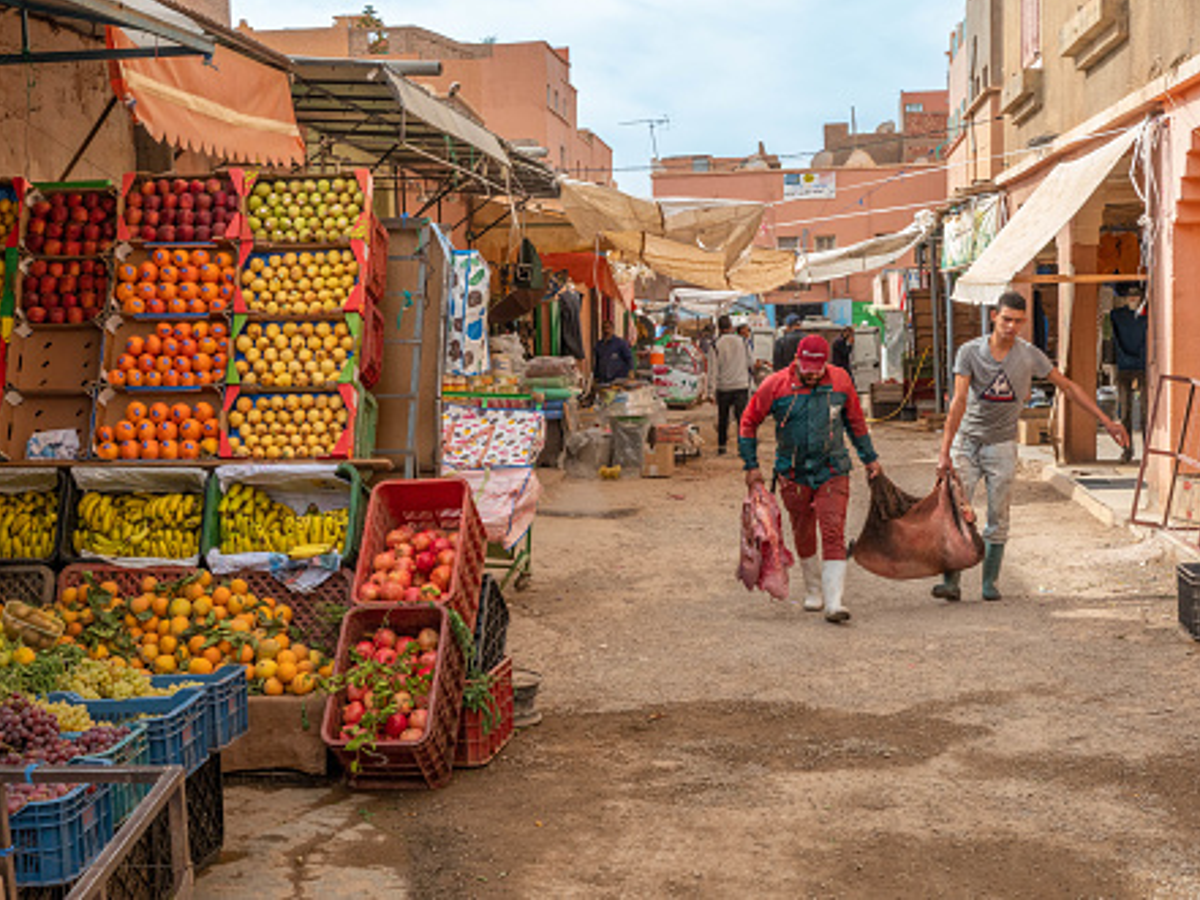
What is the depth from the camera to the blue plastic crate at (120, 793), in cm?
419.9
